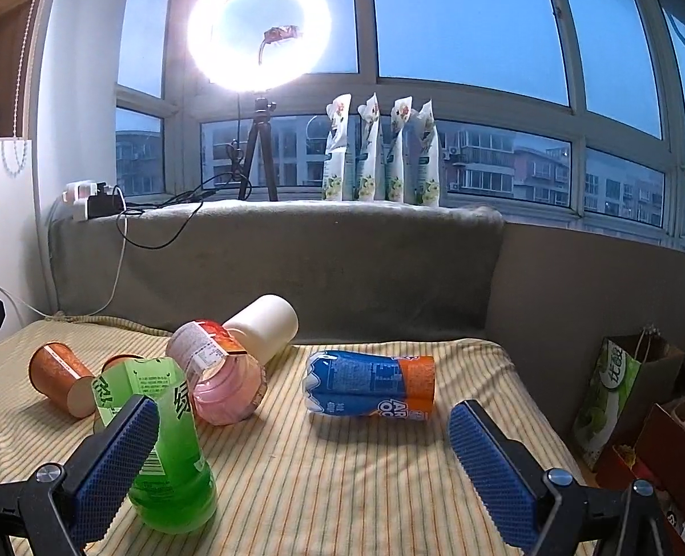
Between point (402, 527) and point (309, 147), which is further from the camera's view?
point (309, 147)

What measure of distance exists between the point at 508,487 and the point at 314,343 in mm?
480

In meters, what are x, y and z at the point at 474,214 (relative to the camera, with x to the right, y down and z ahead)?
(0.203, -0.099, 0.511)

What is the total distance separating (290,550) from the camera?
0.179 m

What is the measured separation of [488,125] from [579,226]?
546 millimetres

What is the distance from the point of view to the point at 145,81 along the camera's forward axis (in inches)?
38.43

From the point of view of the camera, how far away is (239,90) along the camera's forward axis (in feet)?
1.895

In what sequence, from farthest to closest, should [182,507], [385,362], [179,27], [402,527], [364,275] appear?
1. [179,27]
2. [364,275]
3. [385,362]
4. [402,527]
5. [182,507]

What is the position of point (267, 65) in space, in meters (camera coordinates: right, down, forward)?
(-0.125, -0.393, 0.553)

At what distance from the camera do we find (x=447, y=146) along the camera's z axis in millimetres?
1255

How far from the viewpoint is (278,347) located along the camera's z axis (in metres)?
0.433

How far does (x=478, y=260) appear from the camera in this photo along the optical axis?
51.8cm

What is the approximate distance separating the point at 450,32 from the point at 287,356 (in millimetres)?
1369

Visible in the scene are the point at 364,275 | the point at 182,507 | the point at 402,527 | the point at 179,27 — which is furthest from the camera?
the point at 179,27

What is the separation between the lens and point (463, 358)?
44.2cm

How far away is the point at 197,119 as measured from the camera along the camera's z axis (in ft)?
3.927

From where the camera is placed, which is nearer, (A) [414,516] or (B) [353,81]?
(A) [414,516]

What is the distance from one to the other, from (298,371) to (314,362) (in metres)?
0.106

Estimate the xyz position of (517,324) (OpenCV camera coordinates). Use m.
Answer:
(0.299, 0.073, 0.543)

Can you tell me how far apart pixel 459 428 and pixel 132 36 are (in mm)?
1362

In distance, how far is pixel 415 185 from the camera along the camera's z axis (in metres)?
0.682

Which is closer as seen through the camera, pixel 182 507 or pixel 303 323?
pixel 182 507

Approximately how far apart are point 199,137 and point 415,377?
1.281 meters
